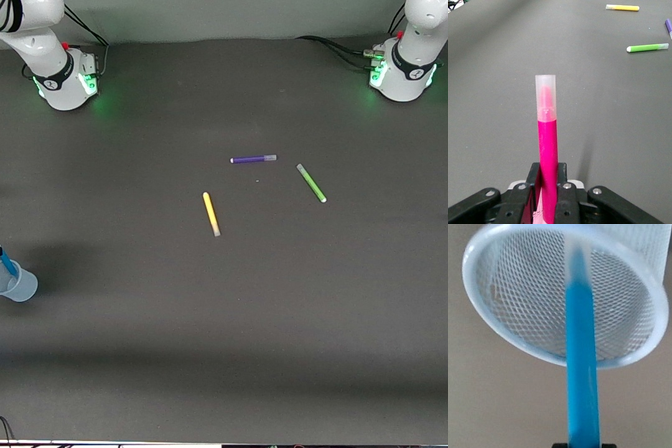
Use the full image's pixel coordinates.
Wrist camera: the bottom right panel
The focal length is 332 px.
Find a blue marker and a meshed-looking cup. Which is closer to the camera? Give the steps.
Blue marker: pixel (582, 376), depth: about 12.7 cm
Meshed-looking cup: pixel (532, 286), depth: about 17.6 cm
Compare the depths: 12.7 < 17.6
Closer: blue marker
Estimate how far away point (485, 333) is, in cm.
34.7
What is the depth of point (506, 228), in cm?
11.3
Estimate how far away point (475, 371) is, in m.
0.42
